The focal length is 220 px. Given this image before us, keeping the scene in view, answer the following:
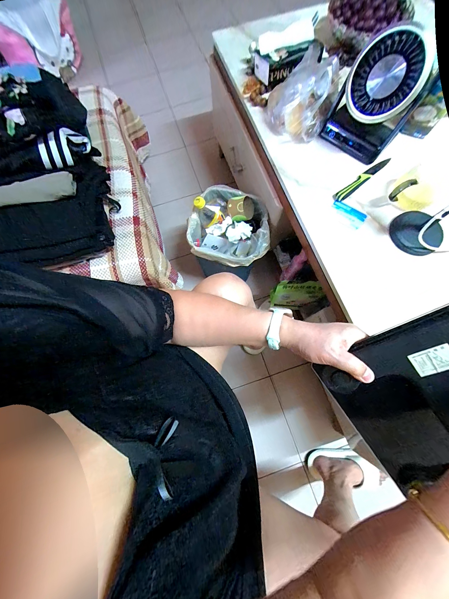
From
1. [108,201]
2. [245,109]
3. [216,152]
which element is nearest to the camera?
[108,201]

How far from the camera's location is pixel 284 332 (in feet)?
1.074

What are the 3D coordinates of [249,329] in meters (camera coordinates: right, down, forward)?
(0.038, 0.045, 0.334)

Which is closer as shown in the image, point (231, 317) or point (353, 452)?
point (231, 317)

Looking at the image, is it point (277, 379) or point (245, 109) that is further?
point (277, 379)

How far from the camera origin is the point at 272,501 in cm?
43.6

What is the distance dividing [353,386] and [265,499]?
324mm

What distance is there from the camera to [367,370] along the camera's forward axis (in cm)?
28.0

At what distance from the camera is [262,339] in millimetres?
343

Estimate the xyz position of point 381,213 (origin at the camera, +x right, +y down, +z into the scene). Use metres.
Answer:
(0.382, -0.208, 0.533)

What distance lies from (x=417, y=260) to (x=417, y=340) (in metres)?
0.353

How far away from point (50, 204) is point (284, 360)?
83.9 centimetres

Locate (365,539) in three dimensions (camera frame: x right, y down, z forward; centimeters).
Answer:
(14.6, 24.7, 22.7)

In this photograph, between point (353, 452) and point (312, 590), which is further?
point (353, 452)

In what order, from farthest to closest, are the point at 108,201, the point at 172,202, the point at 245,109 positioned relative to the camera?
the point at 172,202 > the point at 245,109 > the point at 108,201

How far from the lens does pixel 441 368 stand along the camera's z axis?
10.01 inches

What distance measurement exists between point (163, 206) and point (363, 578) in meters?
1.207

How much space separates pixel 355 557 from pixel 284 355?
0.633 meters

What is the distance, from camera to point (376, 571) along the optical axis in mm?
203

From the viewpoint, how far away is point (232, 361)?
2.774ft

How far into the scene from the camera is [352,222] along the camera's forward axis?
527 millimetres

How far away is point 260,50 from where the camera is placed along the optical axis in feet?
1.959

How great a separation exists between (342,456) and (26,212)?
1.121 metres
